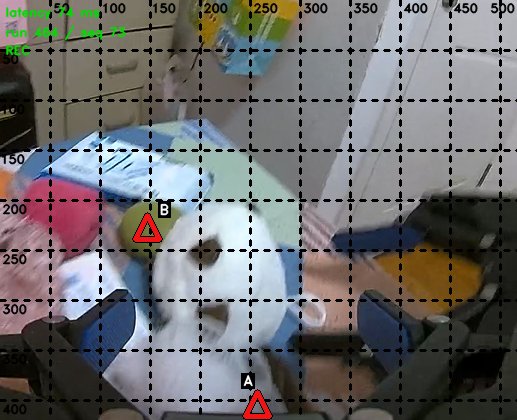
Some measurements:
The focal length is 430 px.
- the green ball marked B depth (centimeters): 26.0
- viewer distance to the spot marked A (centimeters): 18.9
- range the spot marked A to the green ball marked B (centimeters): 12.9
